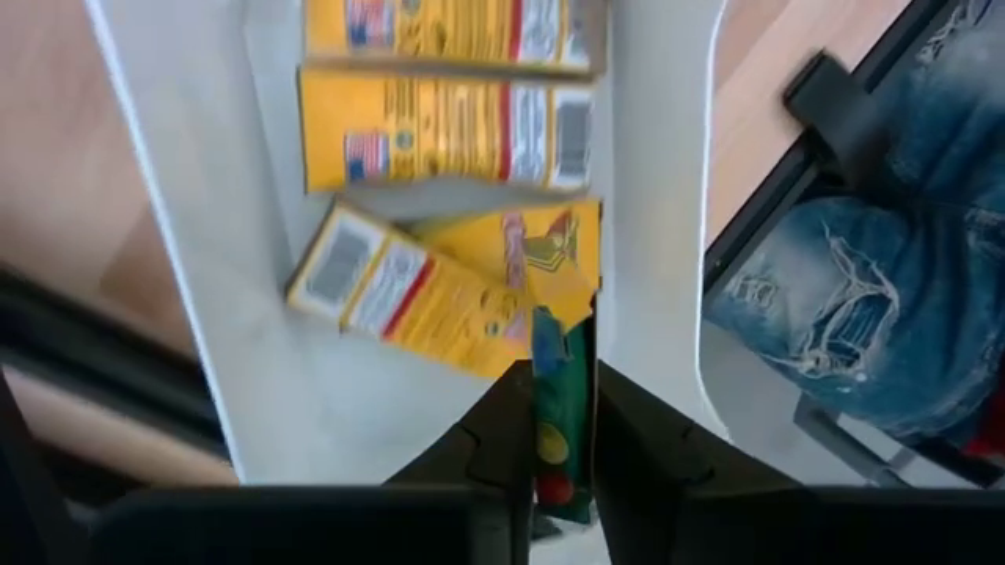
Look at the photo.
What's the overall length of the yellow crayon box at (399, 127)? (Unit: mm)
~93 millimeters

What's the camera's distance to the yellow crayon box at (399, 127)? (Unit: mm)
~157 millimeters

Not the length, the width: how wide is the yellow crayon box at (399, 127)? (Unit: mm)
~30 millimeters

